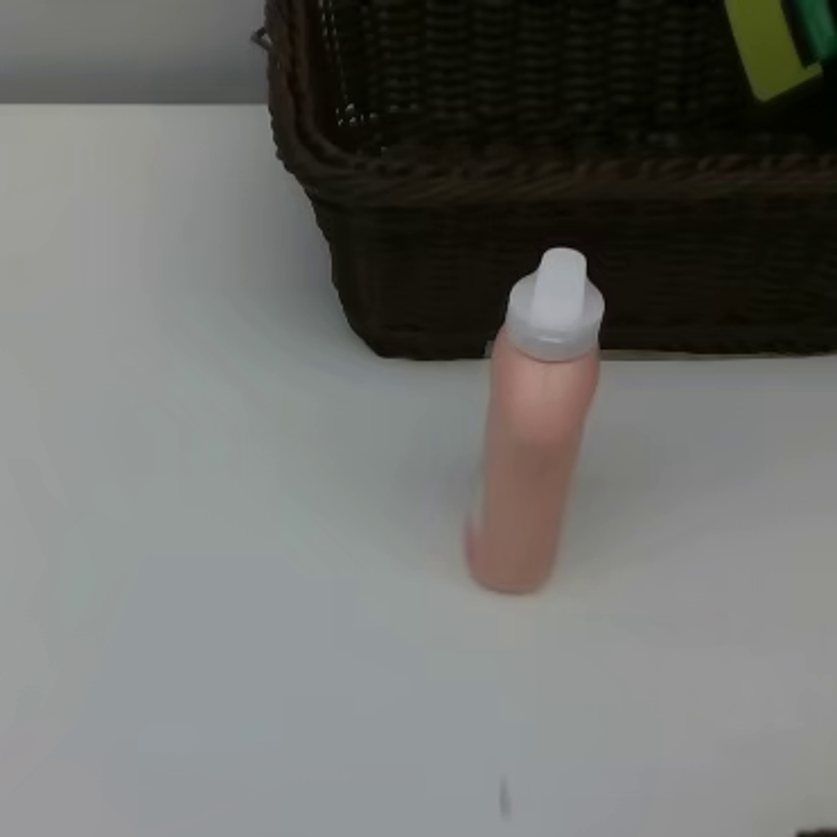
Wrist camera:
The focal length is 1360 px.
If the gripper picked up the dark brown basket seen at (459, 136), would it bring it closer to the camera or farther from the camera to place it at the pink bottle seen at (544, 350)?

closer

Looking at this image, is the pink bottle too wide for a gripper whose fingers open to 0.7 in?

yes

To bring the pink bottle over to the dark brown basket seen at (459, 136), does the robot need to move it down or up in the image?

up

